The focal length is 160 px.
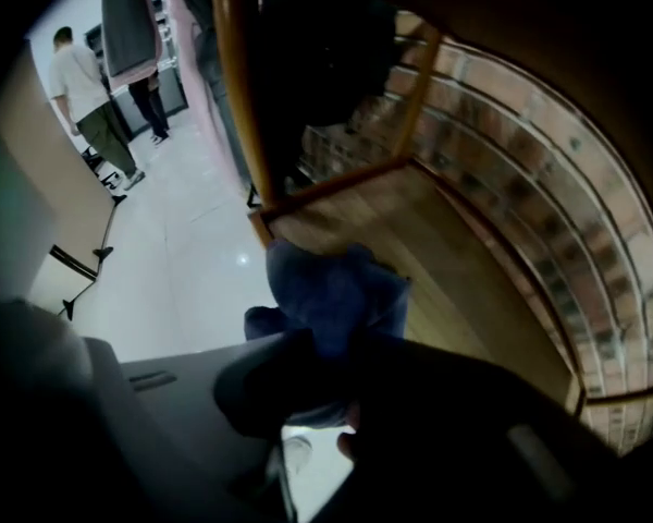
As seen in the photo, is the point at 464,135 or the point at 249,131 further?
the point at 464,135

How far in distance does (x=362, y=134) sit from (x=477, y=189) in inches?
11.66

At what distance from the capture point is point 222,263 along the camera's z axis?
61.9 centimetres

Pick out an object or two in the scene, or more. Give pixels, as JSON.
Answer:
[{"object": "person", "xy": [84, 88]}, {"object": "bunched blue cloth", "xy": [330, 287]}]

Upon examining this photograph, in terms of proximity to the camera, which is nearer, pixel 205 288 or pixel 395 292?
pixel 395 292

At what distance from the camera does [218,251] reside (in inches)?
25.22

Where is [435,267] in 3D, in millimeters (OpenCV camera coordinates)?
(123, 8, 164)

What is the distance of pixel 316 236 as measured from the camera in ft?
0.547

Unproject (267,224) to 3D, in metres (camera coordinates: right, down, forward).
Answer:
(-0.065, -0.039, 0.171)

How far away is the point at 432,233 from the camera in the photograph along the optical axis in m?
0.184

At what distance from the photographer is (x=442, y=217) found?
0.653 feet

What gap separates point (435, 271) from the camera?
16.2cm

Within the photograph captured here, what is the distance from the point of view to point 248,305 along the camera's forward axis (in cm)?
55.8

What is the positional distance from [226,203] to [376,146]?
75.9 cm

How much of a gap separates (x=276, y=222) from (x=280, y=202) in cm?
2.5

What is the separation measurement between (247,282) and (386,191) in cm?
57.0

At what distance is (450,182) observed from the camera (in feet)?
0.707

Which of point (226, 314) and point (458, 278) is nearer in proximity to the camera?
point (458, 278)
